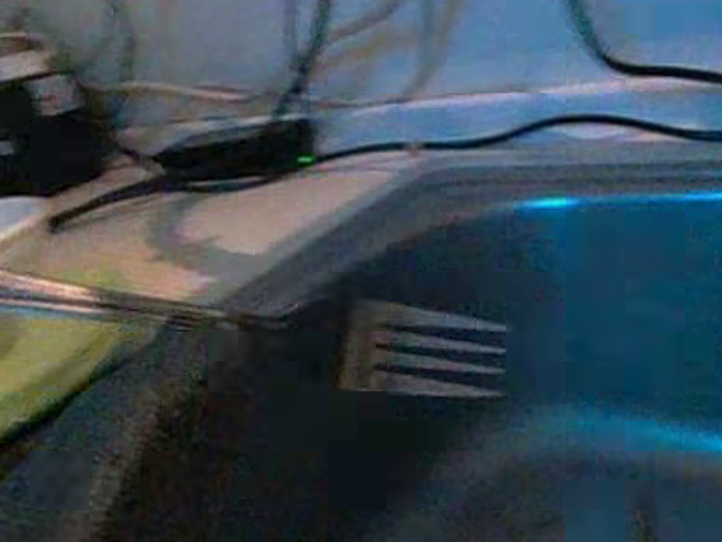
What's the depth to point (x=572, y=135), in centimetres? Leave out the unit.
50.2
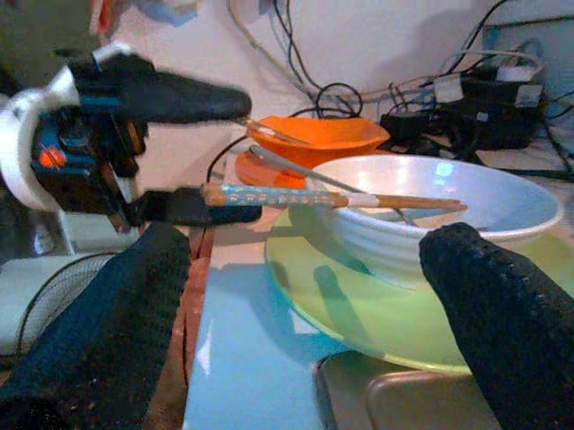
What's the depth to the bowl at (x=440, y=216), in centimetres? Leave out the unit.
28.0
